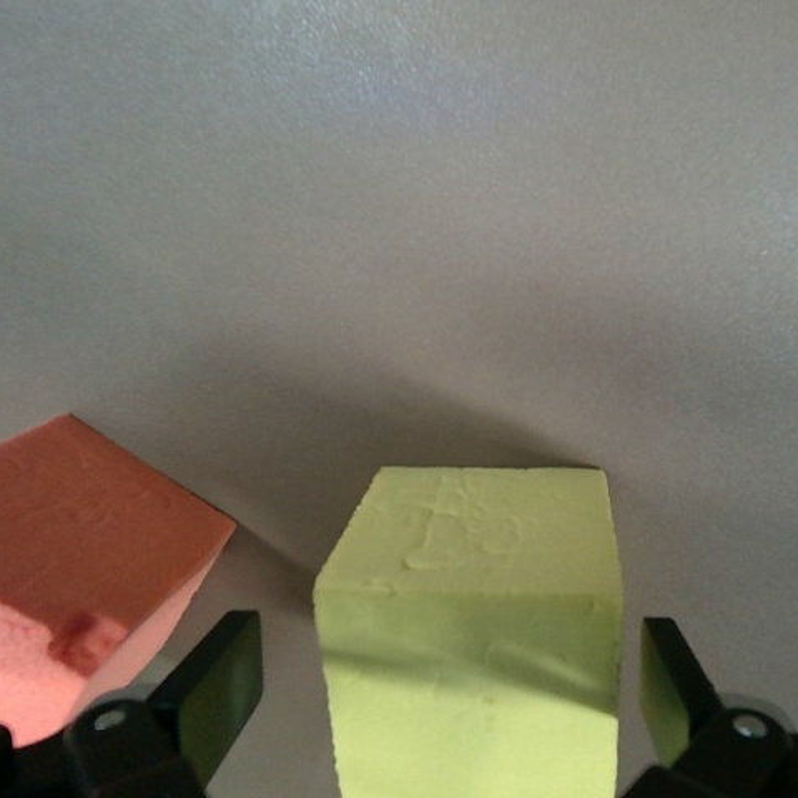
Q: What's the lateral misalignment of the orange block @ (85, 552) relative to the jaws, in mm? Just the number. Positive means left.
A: 88
